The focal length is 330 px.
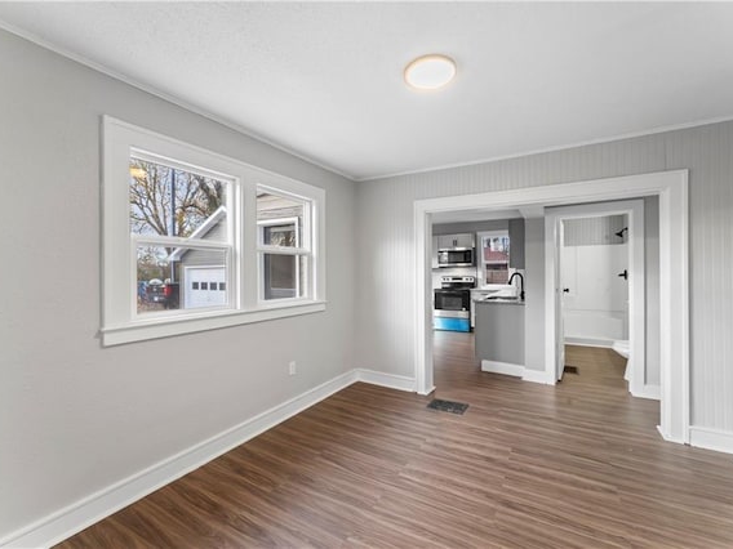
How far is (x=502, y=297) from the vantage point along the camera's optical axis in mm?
5172

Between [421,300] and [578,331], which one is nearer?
[421,300]

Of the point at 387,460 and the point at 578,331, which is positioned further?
the point at 578,331

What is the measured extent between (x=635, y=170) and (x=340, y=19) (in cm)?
270

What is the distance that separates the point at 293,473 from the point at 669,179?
364cm

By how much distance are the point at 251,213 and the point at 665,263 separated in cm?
345

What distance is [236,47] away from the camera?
174 cm

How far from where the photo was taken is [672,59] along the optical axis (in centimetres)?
181

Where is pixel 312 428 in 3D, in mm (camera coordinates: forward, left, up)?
(2969, 470, -1364)

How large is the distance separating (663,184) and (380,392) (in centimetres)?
328

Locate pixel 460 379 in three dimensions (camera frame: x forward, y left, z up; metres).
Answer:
(4.26, -1.21, -1.35)

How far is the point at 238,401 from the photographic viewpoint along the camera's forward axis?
8.98 ft

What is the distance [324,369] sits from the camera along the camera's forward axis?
12.2 ft

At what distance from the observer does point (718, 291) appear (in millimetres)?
2482

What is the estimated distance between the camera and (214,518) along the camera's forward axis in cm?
190

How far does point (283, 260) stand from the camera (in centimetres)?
343

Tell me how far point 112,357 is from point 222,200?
1369mm

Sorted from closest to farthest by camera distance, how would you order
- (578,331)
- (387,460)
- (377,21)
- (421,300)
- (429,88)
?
(377,21)
(429,88)
(387,460)
(421,300)
(578,331)

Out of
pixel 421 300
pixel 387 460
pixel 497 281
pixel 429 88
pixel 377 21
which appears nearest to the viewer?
pixel 377 21

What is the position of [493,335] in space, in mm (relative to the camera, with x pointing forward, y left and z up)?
(4572, -1758, -847)

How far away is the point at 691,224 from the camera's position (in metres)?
2.56

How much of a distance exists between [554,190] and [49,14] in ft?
11.7
